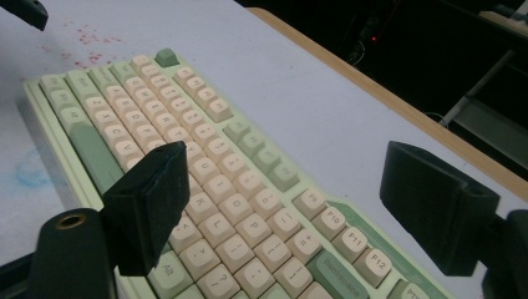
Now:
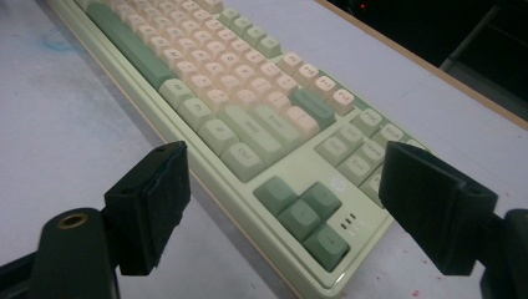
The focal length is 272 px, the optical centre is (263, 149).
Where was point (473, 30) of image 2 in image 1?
[491, 69]
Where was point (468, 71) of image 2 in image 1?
[486, 110]
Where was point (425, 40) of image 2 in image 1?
[439, 76]
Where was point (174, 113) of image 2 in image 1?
out of view
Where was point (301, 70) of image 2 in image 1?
[324, 216]
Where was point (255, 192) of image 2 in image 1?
out of view
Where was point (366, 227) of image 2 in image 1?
out of view
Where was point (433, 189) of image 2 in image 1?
on the gripper
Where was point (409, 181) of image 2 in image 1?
on the gripper
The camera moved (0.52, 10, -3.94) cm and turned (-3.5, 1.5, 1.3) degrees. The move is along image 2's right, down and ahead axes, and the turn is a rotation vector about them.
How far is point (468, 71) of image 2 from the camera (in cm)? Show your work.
In image 1: (486, 110)
Lens distortion: small
With the camera's turn undone = (486, 110) rotated by (3.5, -1.5, -1.3) degrees = (476, 89)
Parallax in y = 89 - 71 = 18 px
Pixels from centre = 89 - 149 = -60 px
Depth = (focal length * move down - pixels from centre * move ahead) / parallax = (272 * 10 - (-60) * (-3.94)) / 18 = (2720 - 236.4) / 18 = 2483.6 / 18 = 138.0 cm
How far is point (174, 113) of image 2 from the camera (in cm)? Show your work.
In image 1: out of view, so can't triangulate
Depth: about 17.9 cm
